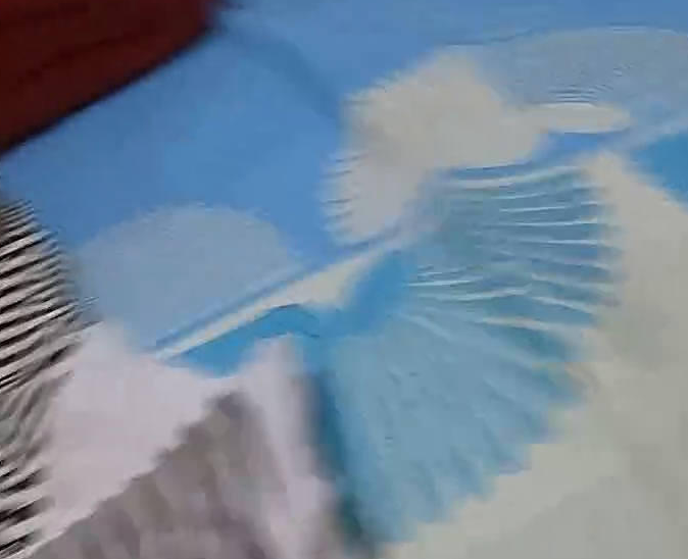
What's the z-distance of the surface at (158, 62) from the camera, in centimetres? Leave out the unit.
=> 74.0
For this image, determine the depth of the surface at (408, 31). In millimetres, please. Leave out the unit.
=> 554
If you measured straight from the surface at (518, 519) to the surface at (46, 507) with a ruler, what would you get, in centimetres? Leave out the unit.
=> 20.9
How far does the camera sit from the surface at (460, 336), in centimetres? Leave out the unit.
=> 30.0
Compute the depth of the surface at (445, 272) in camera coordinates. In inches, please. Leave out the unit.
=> 13.1
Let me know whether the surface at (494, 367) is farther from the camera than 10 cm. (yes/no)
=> yes
